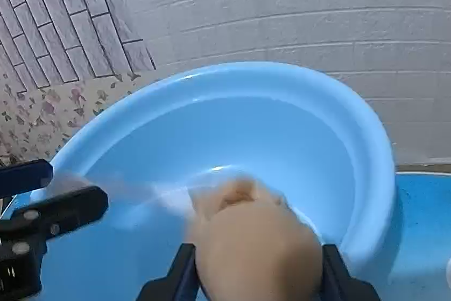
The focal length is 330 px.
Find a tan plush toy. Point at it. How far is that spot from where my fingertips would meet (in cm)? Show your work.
Where the fingertips would meet: at (261, 256), depth: about 12.9 cm
Tan plush toy: at (259, 276), depth: about 9.5 cm
Ahead = object depth - fingertip depth = 9.5 - 12.9 = -3.4 cm
Right of the fingertips: about -0.1 cm
Down from the fingertips: about -0.3 cm
Distance = sqrt(ahead^2 + right^2 + down^2) = sqrt((-3.4)^2 + (-0.1)^2 + (-0.3)^2) = 3.4 cm
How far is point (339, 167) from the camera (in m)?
0.22
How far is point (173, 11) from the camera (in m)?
0.67
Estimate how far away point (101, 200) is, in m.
0.15
